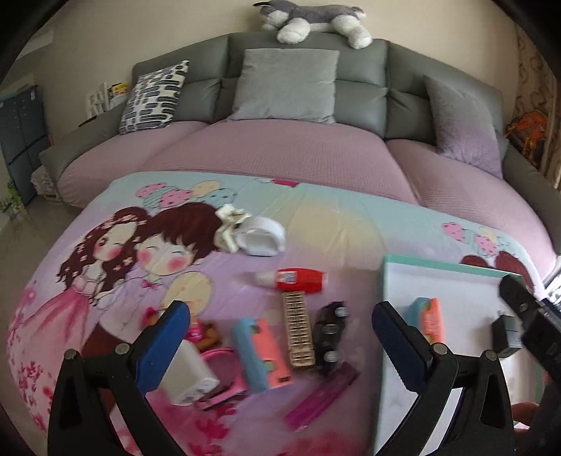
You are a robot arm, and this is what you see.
In camera coordinates, pixel (252, 386) has a depth of 14.1 centimetres.
Pixel (243, 351) sits 15.7 centimetres from the camera.
Looking through the camera, pixel (230, 199) is about 34.6 centimetres away.
Looking at pixel (302, 140) and pixel (180, 378), what sits nearer the lens is pixel (180, 378).
Measured from the camera, the closer of pixel (125, 277) and pixel (367, 355) is pixel (367, 355).
Straight-line distance, pixel (125, 277) to pixel (367, 355): 30.7 centimetres.
